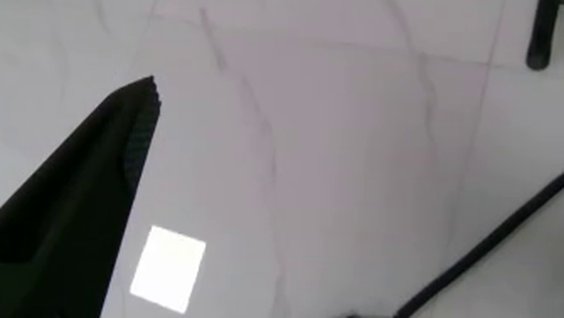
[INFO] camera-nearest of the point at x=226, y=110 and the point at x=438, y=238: The point at x=438, y=238.
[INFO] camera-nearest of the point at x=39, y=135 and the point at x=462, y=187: The point at x=462, y=187.
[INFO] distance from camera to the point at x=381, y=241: 99.1 centimeters.
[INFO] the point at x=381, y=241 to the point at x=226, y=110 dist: 42.2 centimeters.
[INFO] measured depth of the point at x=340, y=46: 109.7 centimeters.
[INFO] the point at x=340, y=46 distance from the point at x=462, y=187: 37.1 centimeters.
